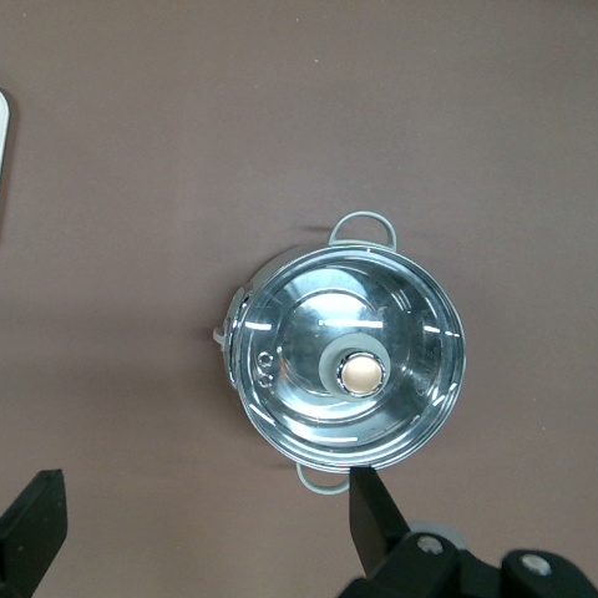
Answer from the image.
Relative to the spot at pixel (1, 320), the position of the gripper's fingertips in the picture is lower.
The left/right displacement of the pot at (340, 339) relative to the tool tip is 4.4 inches to the right.
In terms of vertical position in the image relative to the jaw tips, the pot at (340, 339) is further up.
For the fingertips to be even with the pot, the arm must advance 12.2 inches.
